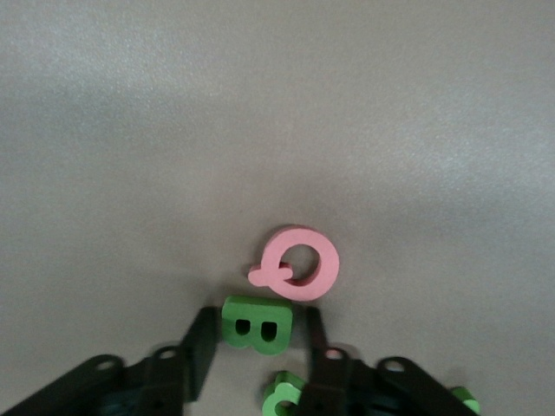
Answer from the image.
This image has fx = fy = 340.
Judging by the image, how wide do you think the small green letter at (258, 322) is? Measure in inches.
1.2 inches
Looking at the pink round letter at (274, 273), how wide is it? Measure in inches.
1.3 inches
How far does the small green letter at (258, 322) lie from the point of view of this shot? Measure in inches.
5.8 inches
